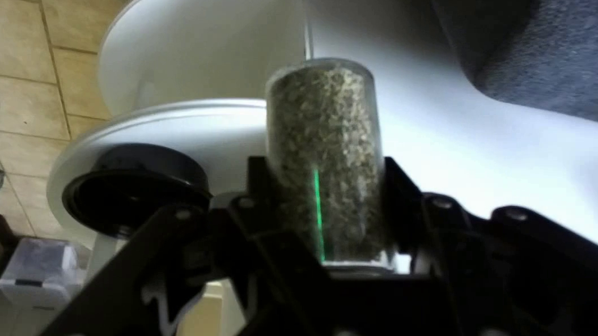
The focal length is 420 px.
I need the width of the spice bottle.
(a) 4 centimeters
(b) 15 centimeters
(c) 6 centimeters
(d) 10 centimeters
(a) 4 centimeters
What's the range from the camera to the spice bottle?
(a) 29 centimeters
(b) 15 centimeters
(b) 15 centimeters
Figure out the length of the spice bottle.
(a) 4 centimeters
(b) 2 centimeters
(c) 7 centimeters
(c) 7 centimeters
